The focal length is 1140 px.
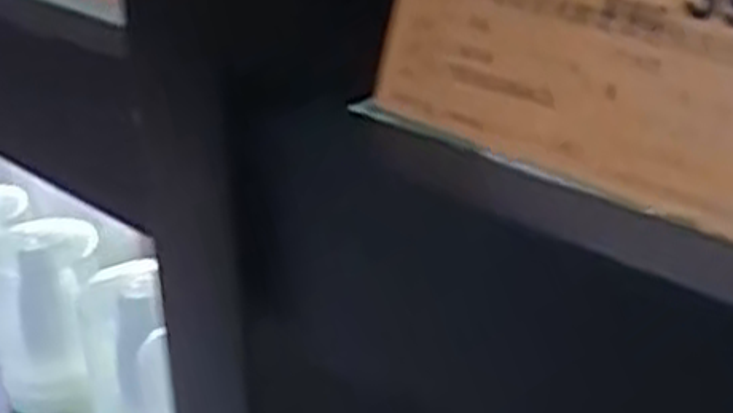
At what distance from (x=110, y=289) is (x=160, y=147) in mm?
170

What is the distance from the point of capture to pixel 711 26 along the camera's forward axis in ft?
0.52

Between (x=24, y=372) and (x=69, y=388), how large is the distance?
0.086 feet

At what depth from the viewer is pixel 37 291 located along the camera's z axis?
425 millimetres

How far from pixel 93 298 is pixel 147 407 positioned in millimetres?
45

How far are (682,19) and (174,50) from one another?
0.297ft

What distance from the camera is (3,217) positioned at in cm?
45.1

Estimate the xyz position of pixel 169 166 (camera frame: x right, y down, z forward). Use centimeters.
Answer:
(-4.2, -0.8, 24.4)

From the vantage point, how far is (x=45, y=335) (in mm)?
429

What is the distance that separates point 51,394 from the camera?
430 mm

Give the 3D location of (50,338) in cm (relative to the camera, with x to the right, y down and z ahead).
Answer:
(-11.6, 4.8, 42.7)

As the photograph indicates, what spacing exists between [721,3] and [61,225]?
1.060 feet

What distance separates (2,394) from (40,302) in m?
0.05

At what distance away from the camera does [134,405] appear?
1.271 ft

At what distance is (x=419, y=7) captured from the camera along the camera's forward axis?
0.644 ft

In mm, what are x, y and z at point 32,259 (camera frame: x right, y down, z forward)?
(-122, 19, 424)

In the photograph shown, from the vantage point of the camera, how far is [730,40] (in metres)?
0.15

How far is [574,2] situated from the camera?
0.573 feet
